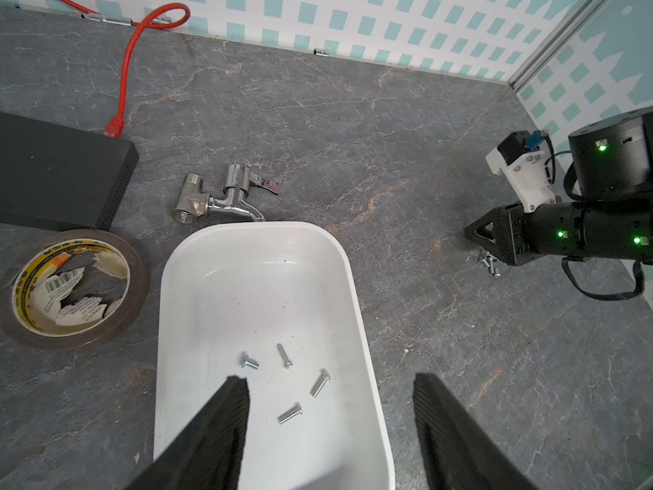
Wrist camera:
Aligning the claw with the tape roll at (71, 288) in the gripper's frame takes 8.8 in left and 2.2 in down.
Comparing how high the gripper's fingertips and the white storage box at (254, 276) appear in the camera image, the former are lower.
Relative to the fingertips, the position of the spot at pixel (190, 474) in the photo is lower.
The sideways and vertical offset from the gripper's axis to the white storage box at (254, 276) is 3.1 in left and 3.2 in down.
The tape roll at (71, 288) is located 10.4 in from the end effector's fingertips.
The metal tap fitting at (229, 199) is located 10.1 in from the end effector's fingertips.
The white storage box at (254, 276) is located 8.6 in from the end effector's fingertips.
